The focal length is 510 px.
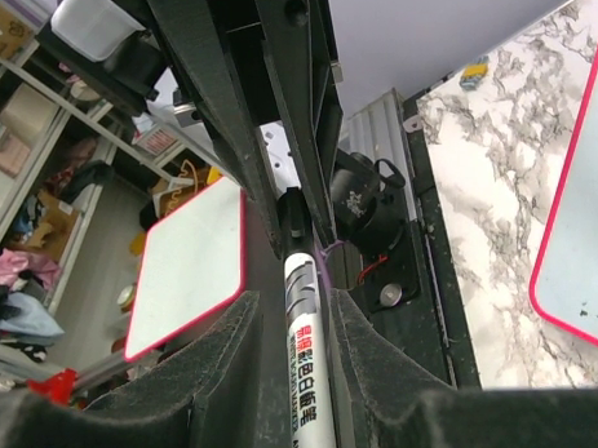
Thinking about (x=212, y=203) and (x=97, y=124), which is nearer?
(x=212, y=203)

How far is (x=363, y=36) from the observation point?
2.464 ft

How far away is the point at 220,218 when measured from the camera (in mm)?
960

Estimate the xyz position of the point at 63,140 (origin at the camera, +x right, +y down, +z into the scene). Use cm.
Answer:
(-122.8, -43.8, 268.4)

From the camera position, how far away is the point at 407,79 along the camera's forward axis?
31.55 inches

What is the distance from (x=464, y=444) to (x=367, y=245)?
59.0 cm

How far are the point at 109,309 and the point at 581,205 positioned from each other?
2.35 m

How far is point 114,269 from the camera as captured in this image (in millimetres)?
2551

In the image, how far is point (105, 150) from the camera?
8.915ft

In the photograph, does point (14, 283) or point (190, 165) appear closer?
point (14, 283)

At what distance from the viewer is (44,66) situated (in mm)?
2454

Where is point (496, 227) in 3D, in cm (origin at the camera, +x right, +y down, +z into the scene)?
(21.4, 0.4, 54.0)

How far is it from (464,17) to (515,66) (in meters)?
0.12

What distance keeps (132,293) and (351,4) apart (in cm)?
206.3

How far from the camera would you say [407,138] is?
743 mm

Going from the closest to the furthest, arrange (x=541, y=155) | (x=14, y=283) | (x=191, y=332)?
(x=541, y=155) < (x=191, y=332) < (x=14, y=283)

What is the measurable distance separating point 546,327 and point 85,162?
264.2cm

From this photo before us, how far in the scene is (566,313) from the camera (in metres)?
0.41

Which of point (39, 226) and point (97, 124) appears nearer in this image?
point (39, 226)

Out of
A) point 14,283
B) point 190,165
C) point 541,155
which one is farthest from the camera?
point 190,165

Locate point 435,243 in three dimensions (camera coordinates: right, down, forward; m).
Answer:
(0.162, 0.023, 0.594)

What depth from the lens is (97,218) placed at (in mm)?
2624

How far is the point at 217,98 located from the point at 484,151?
0.50 m
